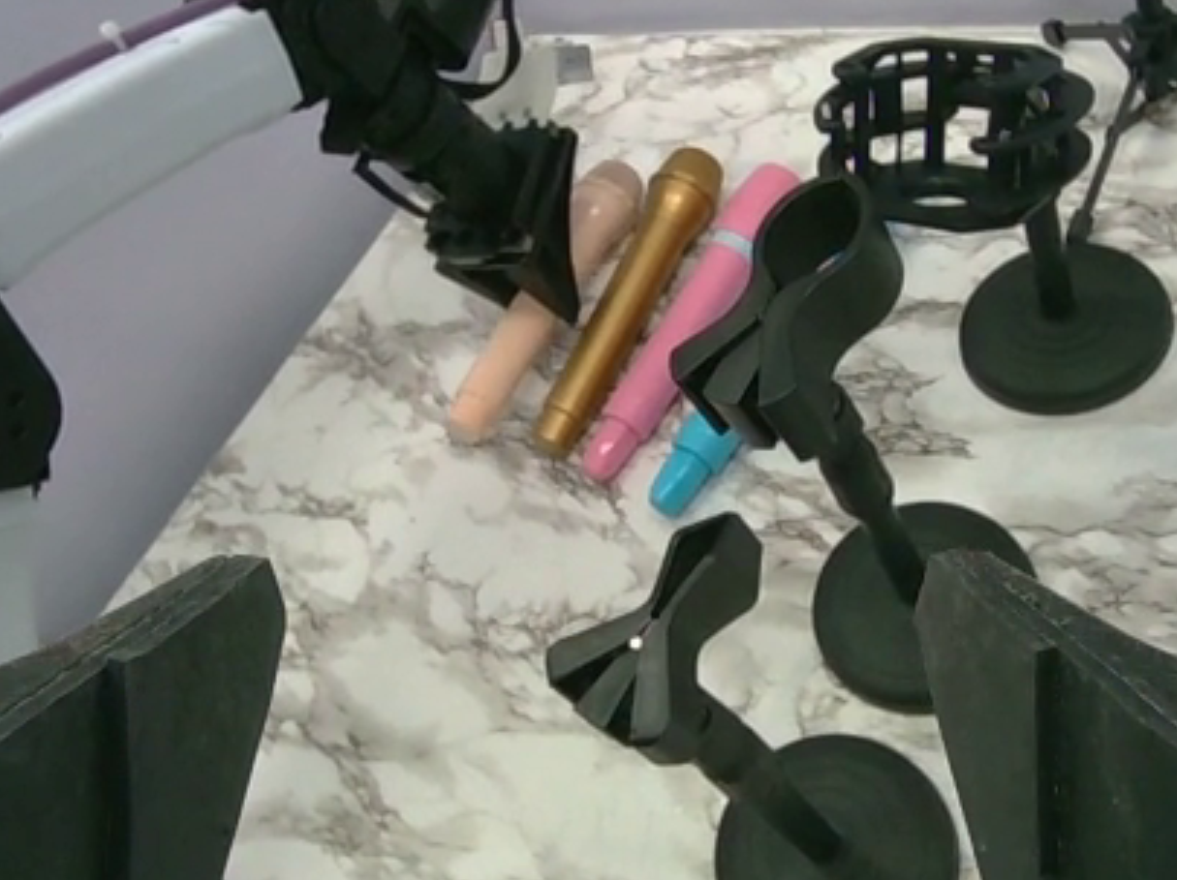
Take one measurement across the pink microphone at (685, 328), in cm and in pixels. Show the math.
True span ≈ 23.4 cm
Endpoints: (597, 477), (783, 166)
Apparent span = √((783 - 597)² + (477 - 166)²) = 362 px
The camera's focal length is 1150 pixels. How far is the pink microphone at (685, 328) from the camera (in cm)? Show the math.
Distance = focal length · true span / apparent span = 1150 · 23.4 / 362 = 74.3 cm
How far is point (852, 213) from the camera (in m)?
0.41
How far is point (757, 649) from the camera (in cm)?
58.8
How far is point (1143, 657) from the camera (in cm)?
10.2
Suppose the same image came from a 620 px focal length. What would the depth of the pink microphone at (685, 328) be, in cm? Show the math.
Distance = focal length · true span / apparent span = 620 · 23.4 / 362 = 40.1 cm
